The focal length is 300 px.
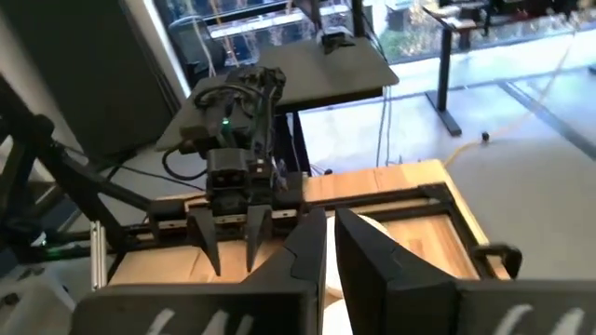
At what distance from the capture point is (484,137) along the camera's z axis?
7.735ft

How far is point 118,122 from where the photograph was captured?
2.968 m

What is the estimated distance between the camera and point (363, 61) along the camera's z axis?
1105 millimetres

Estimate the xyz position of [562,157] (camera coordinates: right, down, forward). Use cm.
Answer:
(172.7, -7.1, 199.7)

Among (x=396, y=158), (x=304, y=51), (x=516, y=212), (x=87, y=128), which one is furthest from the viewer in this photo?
(x=87, y=128)

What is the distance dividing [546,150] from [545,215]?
68.5 cm

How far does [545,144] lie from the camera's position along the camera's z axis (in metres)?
2.148

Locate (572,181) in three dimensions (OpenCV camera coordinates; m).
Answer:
(1.628, 0.082, 1.817)

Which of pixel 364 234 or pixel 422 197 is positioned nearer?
pixel 364 234

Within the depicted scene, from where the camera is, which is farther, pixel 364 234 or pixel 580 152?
pixel 580 152

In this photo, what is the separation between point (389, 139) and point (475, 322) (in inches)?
105.29

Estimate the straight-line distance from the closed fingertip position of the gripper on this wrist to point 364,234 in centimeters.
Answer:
2.8

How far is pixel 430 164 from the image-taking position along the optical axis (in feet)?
2.533

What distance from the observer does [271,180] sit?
1.356 feet

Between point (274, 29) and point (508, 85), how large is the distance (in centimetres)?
239.2

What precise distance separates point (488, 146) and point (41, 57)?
3646 millimetres

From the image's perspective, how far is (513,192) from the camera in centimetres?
183.5

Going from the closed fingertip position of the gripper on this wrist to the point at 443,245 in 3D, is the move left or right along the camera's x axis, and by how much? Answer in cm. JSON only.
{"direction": "right", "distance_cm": 26.0}

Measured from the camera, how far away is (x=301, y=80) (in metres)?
1.057

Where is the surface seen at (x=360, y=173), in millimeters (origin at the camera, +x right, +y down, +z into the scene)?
(151, 14, 802)

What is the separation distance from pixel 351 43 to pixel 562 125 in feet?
6.703

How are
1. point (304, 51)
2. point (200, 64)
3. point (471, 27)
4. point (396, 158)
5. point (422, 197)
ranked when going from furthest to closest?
point (200, 64), point (396, 158), point (471, 27), point (304, 51), point (422, 197)

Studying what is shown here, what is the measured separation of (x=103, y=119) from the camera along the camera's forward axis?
2906 millimetres

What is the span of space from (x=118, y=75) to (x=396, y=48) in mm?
2866

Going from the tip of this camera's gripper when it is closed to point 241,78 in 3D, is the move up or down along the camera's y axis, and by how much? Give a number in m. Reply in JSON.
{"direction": "up", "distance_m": 0.186}

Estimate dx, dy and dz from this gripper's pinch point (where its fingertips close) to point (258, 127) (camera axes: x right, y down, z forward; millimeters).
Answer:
(-83, -85, 375)

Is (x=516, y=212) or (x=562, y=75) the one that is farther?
(x=562, y=75)
